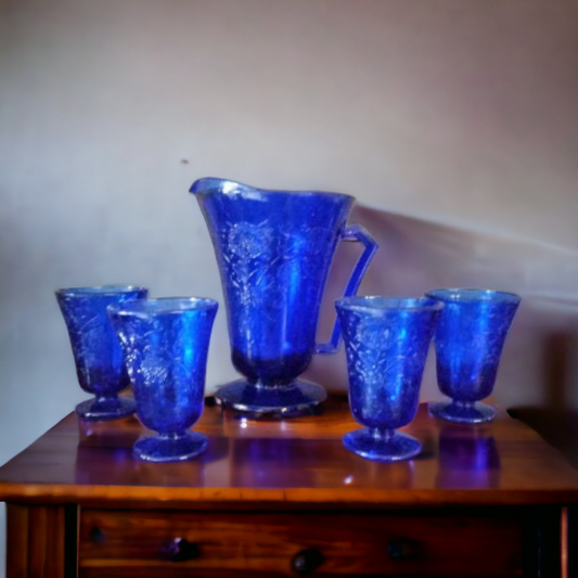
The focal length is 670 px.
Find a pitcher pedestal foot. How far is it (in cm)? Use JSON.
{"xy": [271, 398], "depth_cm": 60.8}
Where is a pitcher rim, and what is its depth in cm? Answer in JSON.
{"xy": [256, 188], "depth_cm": 57.6}
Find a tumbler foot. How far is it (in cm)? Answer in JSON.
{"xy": [382, 446], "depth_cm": 53.0}
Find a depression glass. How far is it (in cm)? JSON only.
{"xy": [275, 286], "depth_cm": 58.9}
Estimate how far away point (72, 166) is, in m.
0.725
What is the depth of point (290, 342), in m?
0.603
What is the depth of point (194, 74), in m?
0.716
